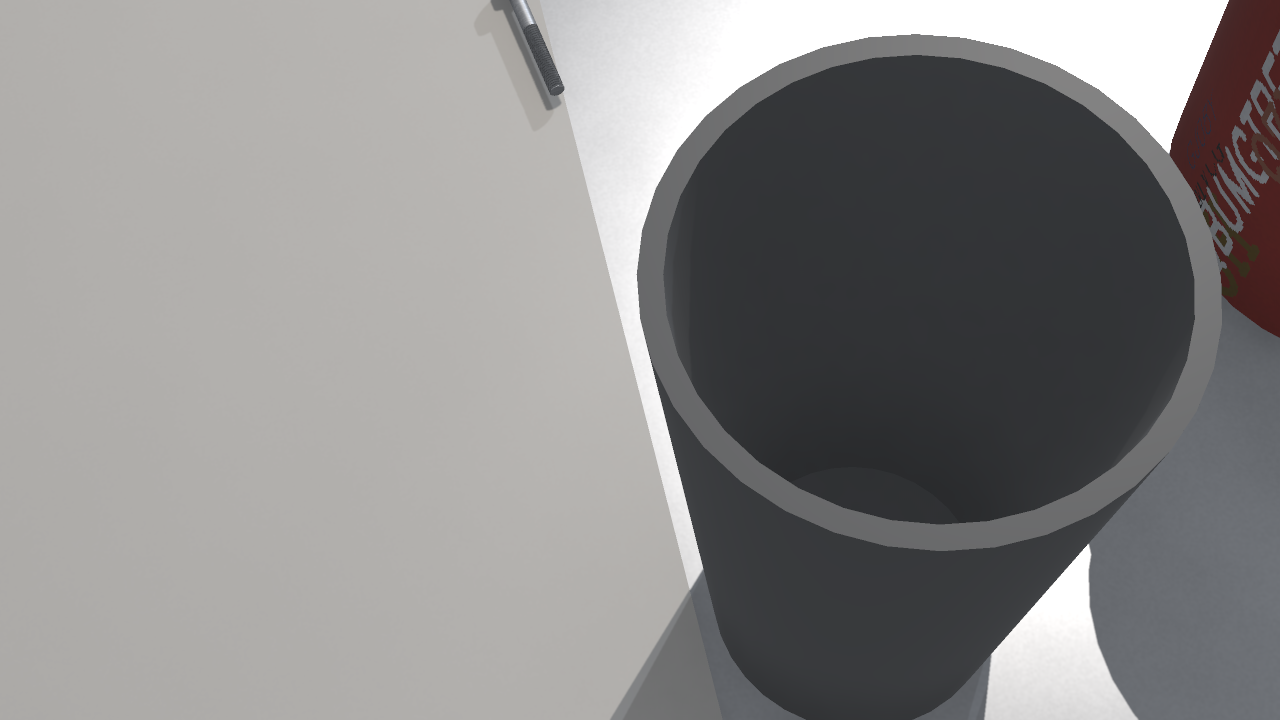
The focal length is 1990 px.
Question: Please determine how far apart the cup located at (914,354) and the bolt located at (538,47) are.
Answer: 10.7cm

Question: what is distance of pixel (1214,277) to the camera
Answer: 22.4cm

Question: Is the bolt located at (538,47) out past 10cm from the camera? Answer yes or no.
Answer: Yes

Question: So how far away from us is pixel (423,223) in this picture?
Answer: 35.4cm

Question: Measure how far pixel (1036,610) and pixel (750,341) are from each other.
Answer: 7.7cm

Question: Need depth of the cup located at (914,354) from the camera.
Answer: 29.5cm

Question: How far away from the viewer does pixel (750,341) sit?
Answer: 27.9cm

